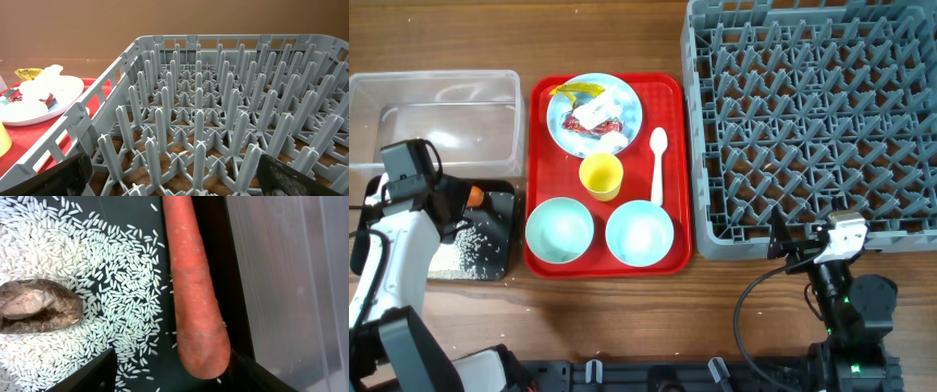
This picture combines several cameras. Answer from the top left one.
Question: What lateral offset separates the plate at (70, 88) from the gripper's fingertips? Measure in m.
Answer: 0.250 meters to the left

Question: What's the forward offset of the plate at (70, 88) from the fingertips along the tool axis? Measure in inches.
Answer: 12.6 inches

